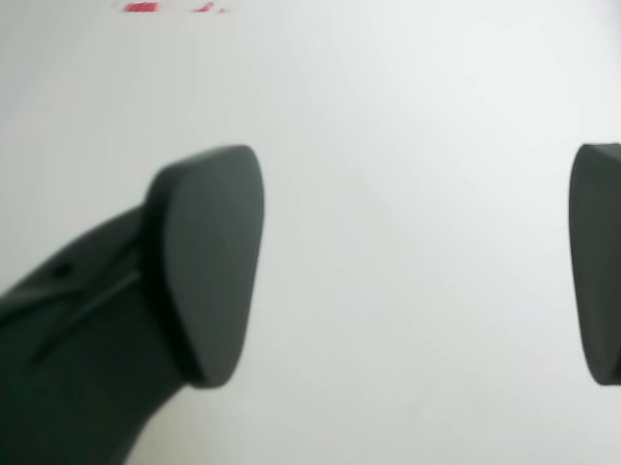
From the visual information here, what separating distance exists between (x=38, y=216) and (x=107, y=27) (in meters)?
0.134

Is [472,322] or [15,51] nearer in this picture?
[472,322]

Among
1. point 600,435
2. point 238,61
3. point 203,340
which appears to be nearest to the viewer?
point 203,340

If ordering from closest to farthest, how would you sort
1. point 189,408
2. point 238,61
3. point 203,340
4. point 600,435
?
point 203,340 < point 600,435 < point 189,408 < point 238,61

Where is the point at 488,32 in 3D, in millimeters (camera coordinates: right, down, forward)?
(97, -110, 293)

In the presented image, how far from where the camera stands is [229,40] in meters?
0.349

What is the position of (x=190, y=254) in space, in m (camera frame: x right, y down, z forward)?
(-0.017, 0.003, 0.091)

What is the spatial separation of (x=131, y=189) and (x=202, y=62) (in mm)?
86

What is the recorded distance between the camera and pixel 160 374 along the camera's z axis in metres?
0.091

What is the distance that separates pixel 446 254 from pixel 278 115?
0.125 meters

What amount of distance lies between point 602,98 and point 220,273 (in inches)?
9.05

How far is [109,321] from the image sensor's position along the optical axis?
0.266ft

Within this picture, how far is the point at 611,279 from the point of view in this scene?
80 millimetres

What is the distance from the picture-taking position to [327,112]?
0.992ft

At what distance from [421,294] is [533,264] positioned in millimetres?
50

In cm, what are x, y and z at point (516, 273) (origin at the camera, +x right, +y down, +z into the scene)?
(8.8, 1.8, 22.9)

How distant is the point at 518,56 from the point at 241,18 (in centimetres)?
17.1

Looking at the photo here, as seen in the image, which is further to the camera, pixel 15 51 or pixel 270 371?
pixel 15 51

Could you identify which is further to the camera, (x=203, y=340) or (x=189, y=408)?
(x=189, y=408)

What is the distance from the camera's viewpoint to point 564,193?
238 millimetres

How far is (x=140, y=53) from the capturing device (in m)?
0.367

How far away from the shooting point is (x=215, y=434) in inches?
9.63

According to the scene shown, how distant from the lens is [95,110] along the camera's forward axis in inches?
14.00
